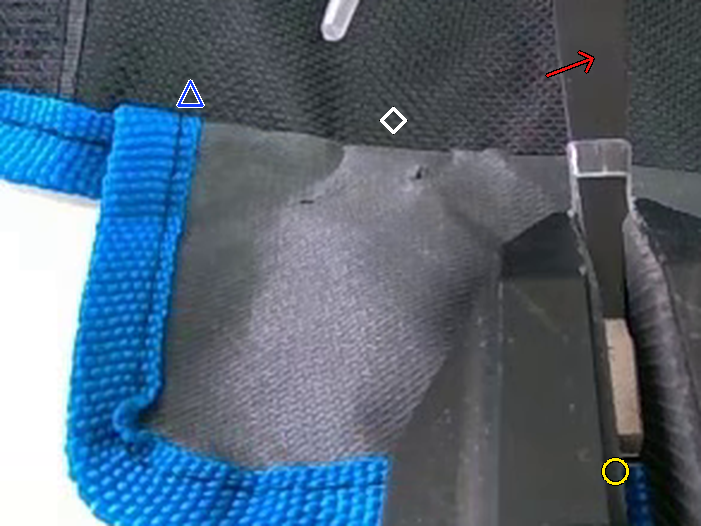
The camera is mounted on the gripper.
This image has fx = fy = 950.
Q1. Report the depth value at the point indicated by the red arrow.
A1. roughly 11.2 centimeters

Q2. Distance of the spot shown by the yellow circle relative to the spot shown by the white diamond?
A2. roughly 6.9 centimeters

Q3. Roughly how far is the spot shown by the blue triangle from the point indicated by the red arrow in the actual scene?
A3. roughly 5.0 centimeters

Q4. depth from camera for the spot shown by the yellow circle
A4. roughly 6.0 centimeters

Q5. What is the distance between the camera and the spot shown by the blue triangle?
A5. roughly 11.8 centimeters

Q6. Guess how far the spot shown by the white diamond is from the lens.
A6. roughly 12.0 centimeters

